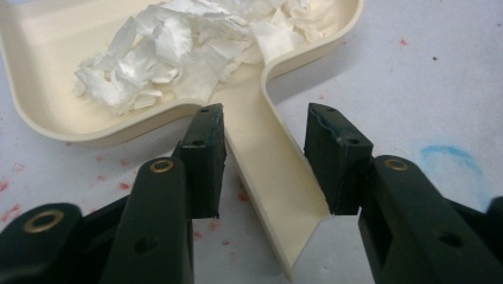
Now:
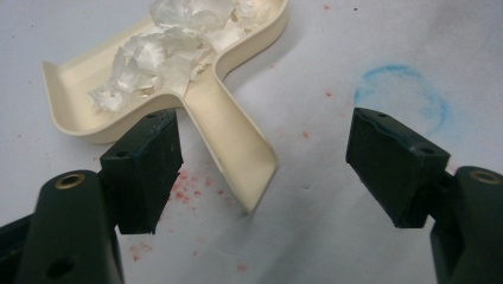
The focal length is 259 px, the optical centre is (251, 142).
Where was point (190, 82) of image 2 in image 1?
[218, 82]
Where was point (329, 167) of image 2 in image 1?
[356, 250]
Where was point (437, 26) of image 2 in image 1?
out of view
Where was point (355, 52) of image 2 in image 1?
[420, 116]
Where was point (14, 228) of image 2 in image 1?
on the gripper
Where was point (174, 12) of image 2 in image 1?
out of view
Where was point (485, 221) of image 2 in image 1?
on the gripper
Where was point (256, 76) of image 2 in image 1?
[301, 104]
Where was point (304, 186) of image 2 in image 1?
[324, 265]
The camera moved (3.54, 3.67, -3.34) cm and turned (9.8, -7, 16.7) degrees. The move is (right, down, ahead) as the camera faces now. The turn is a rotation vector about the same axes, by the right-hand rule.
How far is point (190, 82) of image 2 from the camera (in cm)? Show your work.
Same point in image 1: (218, 82)
Lens distortion: small
Corrected for the turn = (218, 82) rotated by (-9.8, 7, -16.7) degrees = (241, 134)
Parallax in y = 134 − 82 = 52 px
Pixels from centre = 134 − 142 = -8 px
Depth = (focal length × move down − pixels from centre × move ahead) ÷ parallax = (259 × 3.67 − (-8) × (-3.34)) ÷ 52 = (950.53 − 26.72) ÷ 52 = 923.81 ÷ 52 = 17.8 cm
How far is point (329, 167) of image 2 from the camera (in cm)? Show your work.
Same point in image 1: (356, 250)
Lens distortion: small
Corrected for the turn = (356, 250) rotated by (-9.8, 7, -16.7) degrees = (444, 269)
Parallax in x = 444 − 329 = 115 px
Pixels from centre = 444 − 251 = 193 px
Depth = (focal length × move right − pixels from centre × move ahead) ÷ parallax = (259 × 3.54 − 193 × (-3.34)) ÷ 115 = (916.86 − (-644.62)) ÷ 115 = 1561.48 ÷ 115 = 13.6 cm
